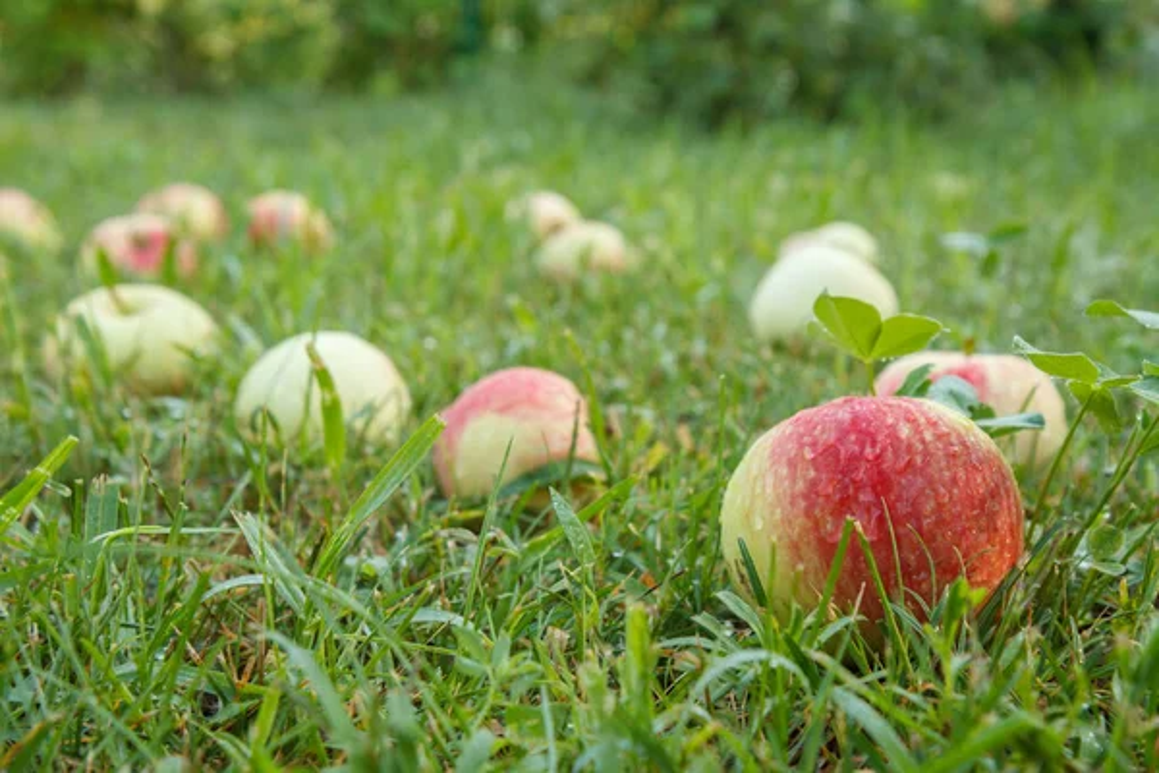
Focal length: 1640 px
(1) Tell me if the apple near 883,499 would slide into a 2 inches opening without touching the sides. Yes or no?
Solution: No.
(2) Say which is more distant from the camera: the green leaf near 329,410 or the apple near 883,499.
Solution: green leaf
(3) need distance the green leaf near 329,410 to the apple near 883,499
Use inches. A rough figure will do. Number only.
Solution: 7
